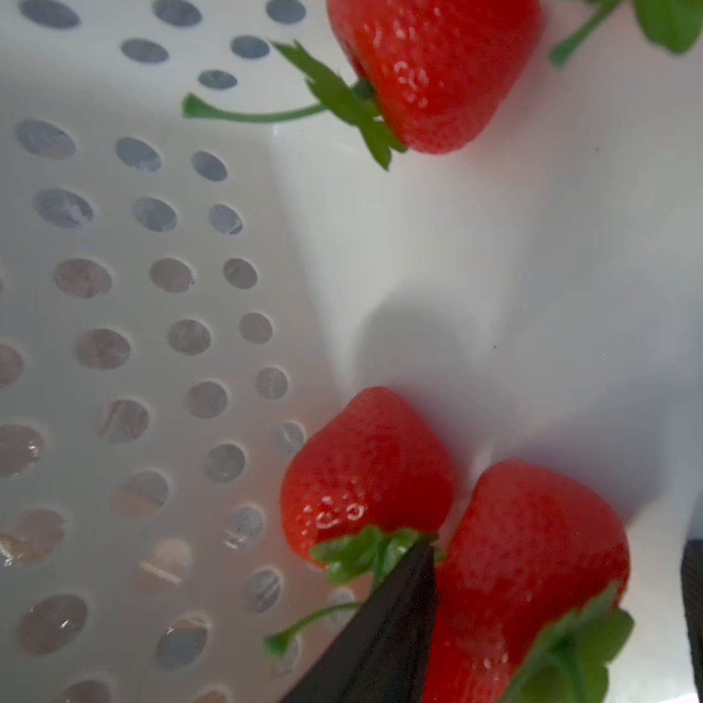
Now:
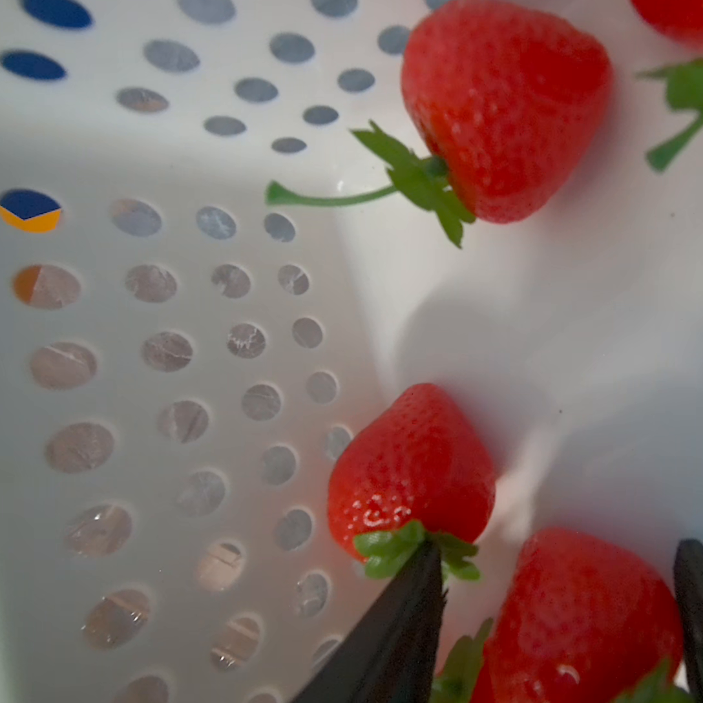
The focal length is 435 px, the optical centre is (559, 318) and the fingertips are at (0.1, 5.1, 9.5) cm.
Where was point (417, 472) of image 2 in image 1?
[365, 468]
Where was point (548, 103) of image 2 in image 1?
[469, 21]
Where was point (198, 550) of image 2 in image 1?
[139, 553]
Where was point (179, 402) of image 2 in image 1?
[116, 402]
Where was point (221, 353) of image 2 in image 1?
[161, 346]
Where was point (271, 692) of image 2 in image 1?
[221, 689]
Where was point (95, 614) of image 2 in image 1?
[27, 622]
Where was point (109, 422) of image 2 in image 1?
[38, 423]
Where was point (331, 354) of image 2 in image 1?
[282, 349]
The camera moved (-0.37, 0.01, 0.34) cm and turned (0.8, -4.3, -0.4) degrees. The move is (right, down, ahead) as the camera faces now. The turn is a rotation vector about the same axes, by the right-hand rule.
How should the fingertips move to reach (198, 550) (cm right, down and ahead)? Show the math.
In image 1: (139, 553)
Lens distortion: small
Without the rotation = (139, 553) rotated by (-0.8, 4.3, 0.4) degrees = (194, 542)
Disparity in y = 542 - 550 = -8 px, too small to triangulate
Depth by eye ~ 9.0 cm
Right of the camera ~ -7.5 cm
Down from the camera ~ 4.5 cm
Offset = (right, down, depth) - fingertips = (-7.5, 4.5, 9.0) - (0.1, 5.1, 9.5) = (-7.6, -0.6, -0.5) cm
Is that point where the fingertips would close? no
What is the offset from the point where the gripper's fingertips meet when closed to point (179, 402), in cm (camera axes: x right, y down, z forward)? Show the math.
In image 1: (116, 402)
Lens distortion: small
Without the rotation = (116, 402) rotated by (-0.8, 4.3, 0.4) degrees = (176, 400)
Disparity in x = 176 - 179 = -3 px, too small to triangulate
Depth by eye ~ 9.4 cm
Right of the camera = (x - centre x) * depth / focal length = (179 - 559) * 9.4 / 435 = -8.2 cm
Down from the camera = (y - centre y) * depth / focal length = (402 - 318) * 9.4 / 435 = 1.8 cm
Offset = (right, down, depth) - fingertips = (-8.2, 1.8, 9.4) - (0.1, 5.1, 9.5) = (-8.3, -3.3, -0.1) cm
Is that point where the fingertips would close? no
